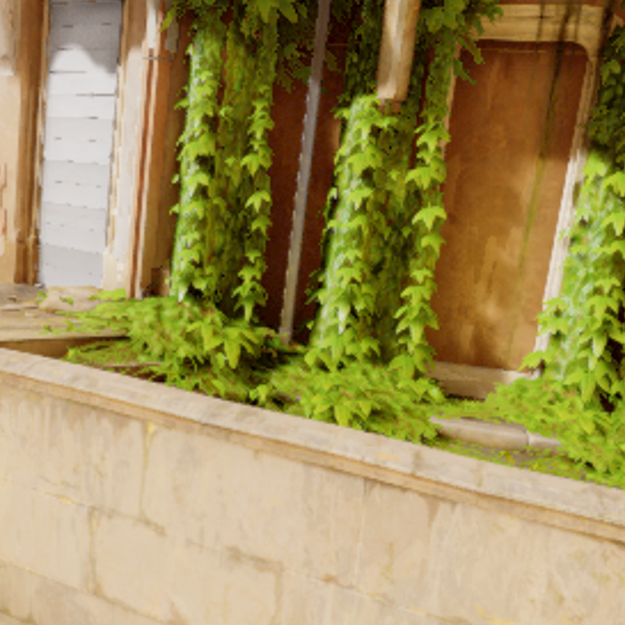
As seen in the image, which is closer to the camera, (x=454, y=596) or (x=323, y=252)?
(x=454, y=596)

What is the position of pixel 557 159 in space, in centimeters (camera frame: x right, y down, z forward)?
(231, -153, 802)

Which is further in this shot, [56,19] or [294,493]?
[56,19]

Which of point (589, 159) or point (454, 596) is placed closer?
point (454, 596)

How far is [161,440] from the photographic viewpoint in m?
3.58

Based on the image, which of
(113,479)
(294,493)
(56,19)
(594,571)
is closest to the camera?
(594,571)

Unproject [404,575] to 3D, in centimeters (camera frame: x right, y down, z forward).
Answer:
(36, 114, 337)

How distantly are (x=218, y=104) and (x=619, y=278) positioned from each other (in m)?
4.25

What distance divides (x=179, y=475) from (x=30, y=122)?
276 inches

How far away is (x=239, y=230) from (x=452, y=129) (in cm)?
240

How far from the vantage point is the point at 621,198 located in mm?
7636

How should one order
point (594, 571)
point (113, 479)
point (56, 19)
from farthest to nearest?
point (56, 19)
point (113, 479)
point (594, 571)

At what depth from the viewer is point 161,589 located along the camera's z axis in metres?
3.70

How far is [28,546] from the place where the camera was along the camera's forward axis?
3886mm

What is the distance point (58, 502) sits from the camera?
3792 millimetres

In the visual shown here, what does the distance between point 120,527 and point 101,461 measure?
0.36m

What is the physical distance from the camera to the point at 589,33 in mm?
7692

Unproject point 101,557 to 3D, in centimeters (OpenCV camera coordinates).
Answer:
(-113, 131, 377)

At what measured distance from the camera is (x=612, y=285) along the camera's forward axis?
7779 millimetres

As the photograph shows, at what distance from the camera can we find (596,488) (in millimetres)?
3285

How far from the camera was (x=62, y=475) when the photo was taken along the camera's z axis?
12.3ft

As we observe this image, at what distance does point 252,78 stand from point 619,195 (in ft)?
12.0

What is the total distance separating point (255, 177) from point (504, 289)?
9.32 ft
